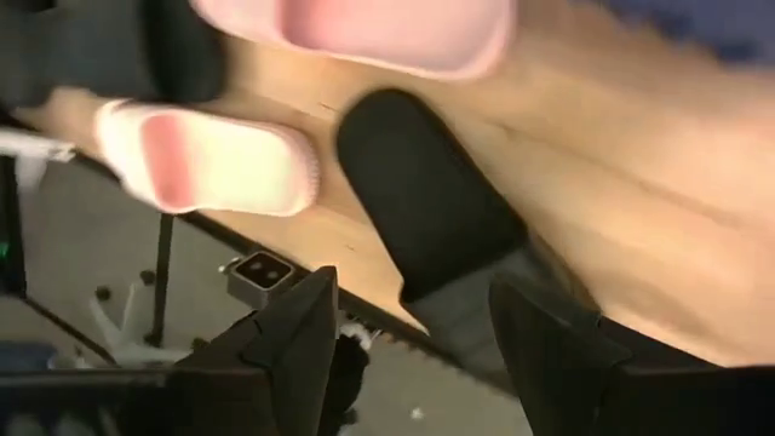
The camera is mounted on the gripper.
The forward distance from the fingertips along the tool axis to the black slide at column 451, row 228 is 0.16 m.
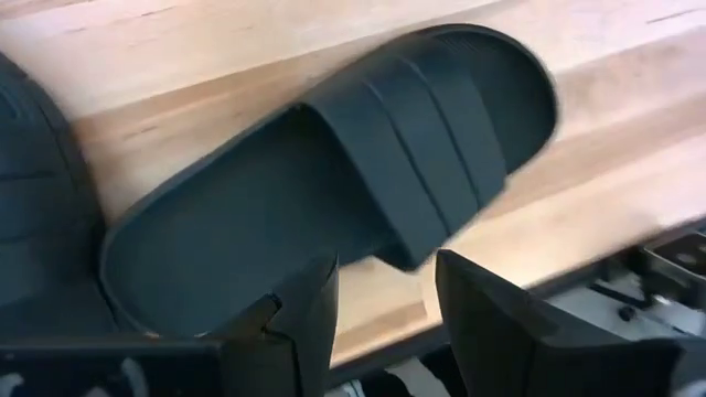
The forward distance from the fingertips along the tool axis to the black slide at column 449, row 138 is 0.08 m.
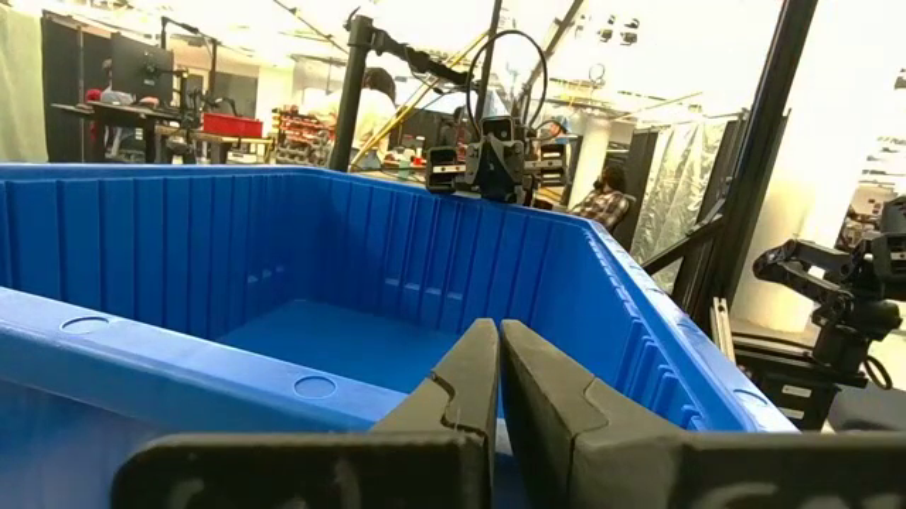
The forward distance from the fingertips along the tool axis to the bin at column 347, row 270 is 0.36 m.
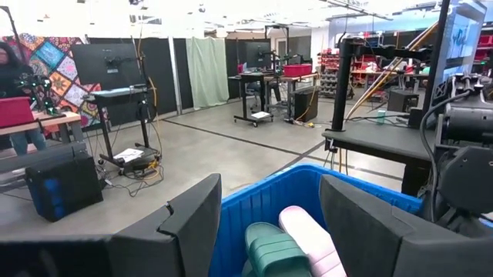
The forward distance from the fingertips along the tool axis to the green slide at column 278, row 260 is 0.26 m.
